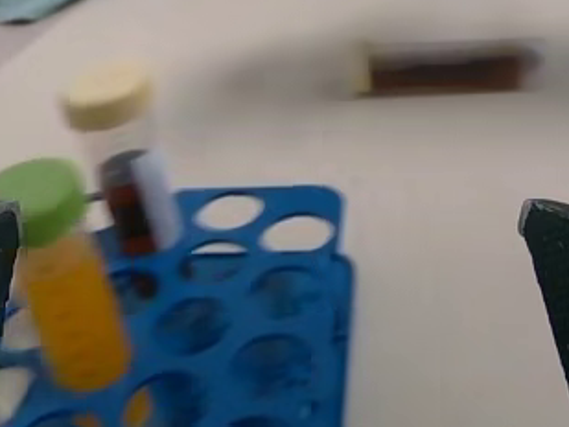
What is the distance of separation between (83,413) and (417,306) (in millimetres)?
143

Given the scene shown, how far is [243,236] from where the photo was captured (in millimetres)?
292

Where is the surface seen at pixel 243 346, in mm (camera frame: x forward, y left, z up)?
(243, 14, -44)

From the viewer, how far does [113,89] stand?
252 mm

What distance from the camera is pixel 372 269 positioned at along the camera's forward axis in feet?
1.08

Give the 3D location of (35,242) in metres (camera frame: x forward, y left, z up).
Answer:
(0.198, 0.069, -0.008)

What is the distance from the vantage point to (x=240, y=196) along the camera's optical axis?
31.9 centimetres

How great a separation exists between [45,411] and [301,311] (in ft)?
0.30

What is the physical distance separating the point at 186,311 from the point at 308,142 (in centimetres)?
18.6

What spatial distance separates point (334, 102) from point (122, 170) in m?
0.22

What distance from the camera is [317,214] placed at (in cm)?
29.8

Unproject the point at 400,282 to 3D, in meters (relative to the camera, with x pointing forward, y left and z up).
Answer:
(0.320, -0.049, -0.029)

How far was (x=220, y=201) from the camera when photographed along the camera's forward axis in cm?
32.8

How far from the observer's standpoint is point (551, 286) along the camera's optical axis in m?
0.10

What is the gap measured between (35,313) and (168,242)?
81mm

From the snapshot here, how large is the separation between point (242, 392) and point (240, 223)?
10.4 cm

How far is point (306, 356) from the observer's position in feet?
0.78

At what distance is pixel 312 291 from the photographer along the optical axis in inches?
10.46
